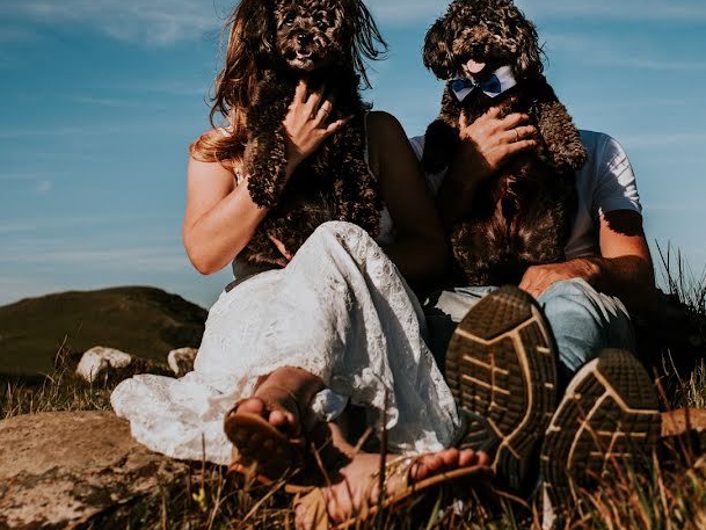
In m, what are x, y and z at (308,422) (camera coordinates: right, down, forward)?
(-0.12, 0.44, 2.48)

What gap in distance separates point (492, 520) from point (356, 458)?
426 millimetres

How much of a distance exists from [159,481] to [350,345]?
0.71m

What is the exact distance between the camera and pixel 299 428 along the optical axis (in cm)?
234

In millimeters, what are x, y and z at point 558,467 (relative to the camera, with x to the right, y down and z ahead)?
(549, 542, 2323)

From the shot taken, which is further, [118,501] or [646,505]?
[118,501]

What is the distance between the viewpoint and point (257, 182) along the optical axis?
3.52 metres

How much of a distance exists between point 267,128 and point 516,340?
1.72 metres

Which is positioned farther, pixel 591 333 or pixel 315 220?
pixel 315 220

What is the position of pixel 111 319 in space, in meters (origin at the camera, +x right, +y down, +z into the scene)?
(-2.67, 0.60, 9.79)

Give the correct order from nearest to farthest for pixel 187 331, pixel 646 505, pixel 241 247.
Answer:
pixel 646 505, pixel 241 247, pixel 187 331

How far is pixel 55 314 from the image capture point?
10.1 metres

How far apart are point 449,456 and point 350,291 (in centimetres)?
70

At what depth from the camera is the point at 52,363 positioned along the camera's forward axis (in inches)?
220

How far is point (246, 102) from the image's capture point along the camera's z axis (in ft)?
12.6

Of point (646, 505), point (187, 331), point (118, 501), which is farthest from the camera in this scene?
point (187, 331)

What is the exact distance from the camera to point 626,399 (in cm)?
223

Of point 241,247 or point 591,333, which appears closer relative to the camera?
point 591,333

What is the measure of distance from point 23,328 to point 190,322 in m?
1.74

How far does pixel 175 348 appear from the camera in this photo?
8810 mm

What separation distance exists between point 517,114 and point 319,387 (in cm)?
185

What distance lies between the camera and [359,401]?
105 inches

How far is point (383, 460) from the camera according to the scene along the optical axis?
218 cm
